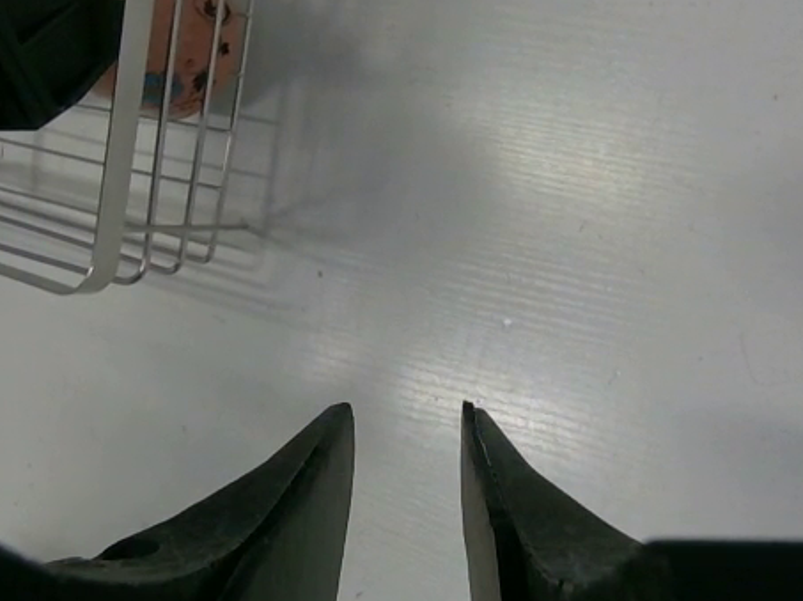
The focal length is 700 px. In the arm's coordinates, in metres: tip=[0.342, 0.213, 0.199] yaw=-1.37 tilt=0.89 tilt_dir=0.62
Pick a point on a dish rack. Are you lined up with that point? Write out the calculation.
Dish rack: pixel (117, 194)
Where the gripper would land if it went straight down: (605, 345)
Offset right in the picture: about -0.181 m
Offset up in the picture: about 0.065 m
Picture right, in the arm's axes = (cos(yaw), sin(yaw)) = (cos(-1.37), sin(-1.37)) = (0.199, -0.980)
Picture up, in the arm's axes = (-sin(yaw), cos(yaw)) = (0.980, 0.199)
Move = offset right * picture right + offset up * picture up = -0.181 * (0.199, -0.980) + 0.065 * (0.980, 0.199) = (0.028, 0.190) m
Target = tip + move = (0.342, 0.213) + (0.028, 0.190) = (0.370, 0.403) m
Distance to move = sqrt(0.028^2 + 0.190^2) = 0.192 m
Lined up (within 0.02 m)? 0.192 >= 0.02, so no
